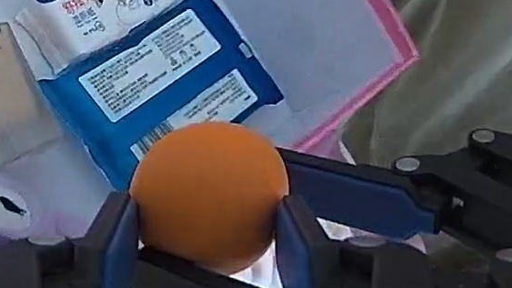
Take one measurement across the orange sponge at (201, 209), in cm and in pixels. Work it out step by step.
Real span ≈ 3.4 cm
Edge pixels: (185, 256), (233, 124)
Span in the image = √((233 - 185)² + (256 - 124)²) = 140 px
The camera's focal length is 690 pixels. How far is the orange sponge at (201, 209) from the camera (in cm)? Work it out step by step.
Depth = focal length × real span / span in the image = 690 × 3.4 / 140 = 16.8 cm
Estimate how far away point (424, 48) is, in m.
0.73
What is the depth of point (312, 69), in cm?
39.9
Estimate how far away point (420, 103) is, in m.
0.72
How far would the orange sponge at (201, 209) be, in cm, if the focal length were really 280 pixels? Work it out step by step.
Depth = focal length × real span / span in the image = 280 × 3.4 / 140 = 6.8 cm
